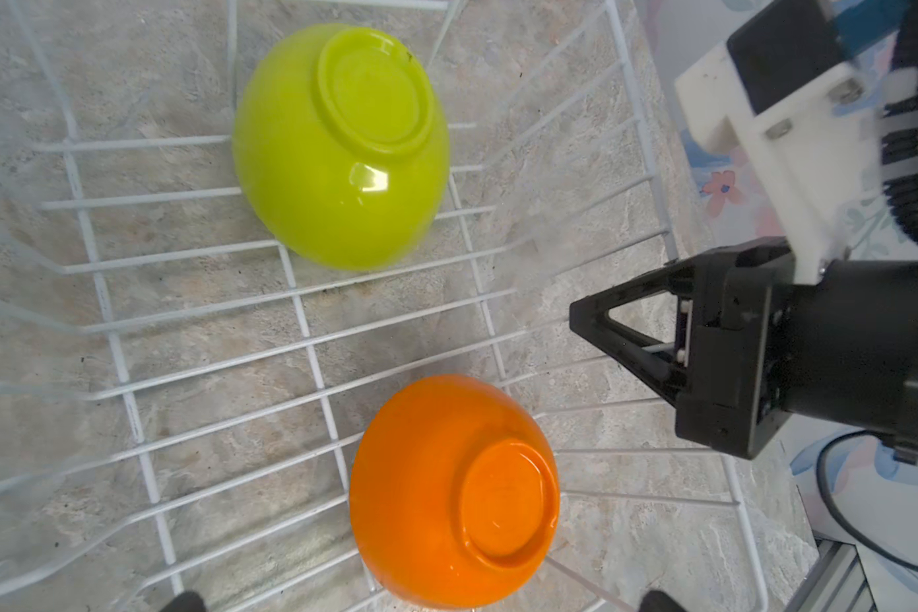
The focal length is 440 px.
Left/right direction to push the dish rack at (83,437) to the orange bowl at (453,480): right.
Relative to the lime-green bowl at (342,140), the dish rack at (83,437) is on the left in the image.
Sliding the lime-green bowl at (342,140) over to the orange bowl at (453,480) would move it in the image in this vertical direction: down.
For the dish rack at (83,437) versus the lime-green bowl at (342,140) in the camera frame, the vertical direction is down.
